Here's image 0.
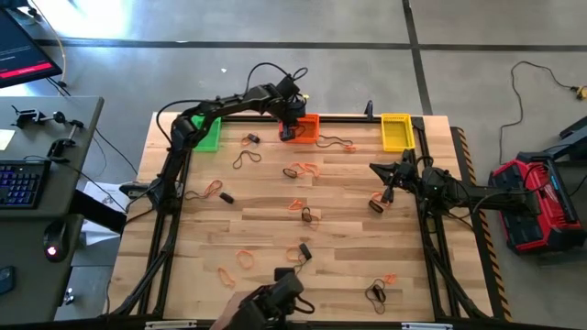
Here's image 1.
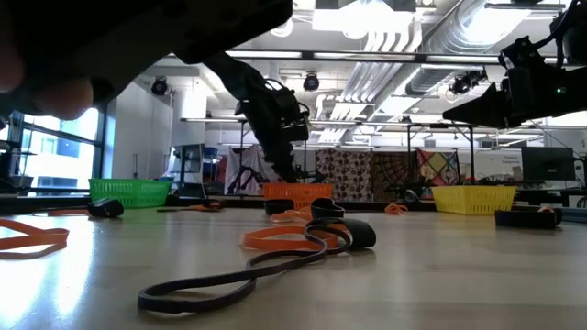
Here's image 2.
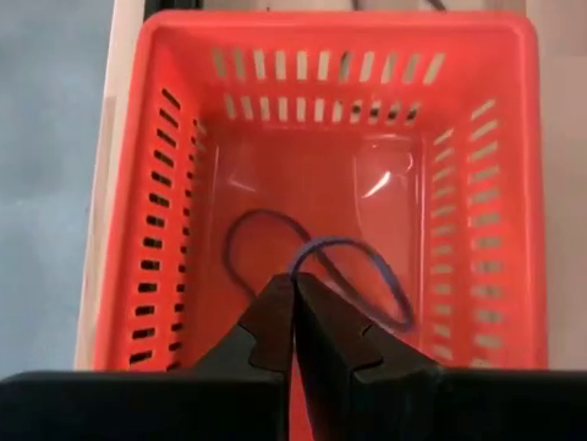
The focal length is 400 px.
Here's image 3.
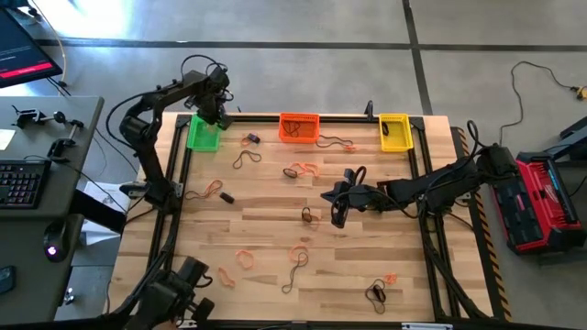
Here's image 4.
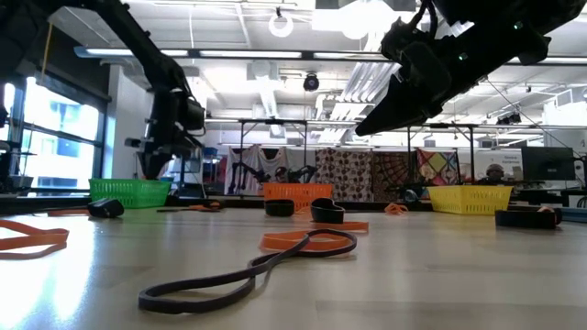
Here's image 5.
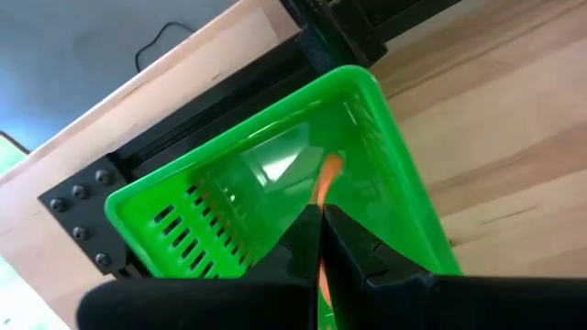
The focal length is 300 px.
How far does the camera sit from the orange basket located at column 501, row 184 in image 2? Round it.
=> approx. 11 centimetres
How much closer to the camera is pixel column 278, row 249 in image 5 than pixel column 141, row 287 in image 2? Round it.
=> 5 centimetres
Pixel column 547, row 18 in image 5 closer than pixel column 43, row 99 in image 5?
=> yes
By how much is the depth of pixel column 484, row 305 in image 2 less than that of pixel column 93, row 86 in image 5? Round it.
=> 4 centimetres
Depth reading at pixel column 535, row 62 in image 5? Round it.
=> approx. 12 centimetres
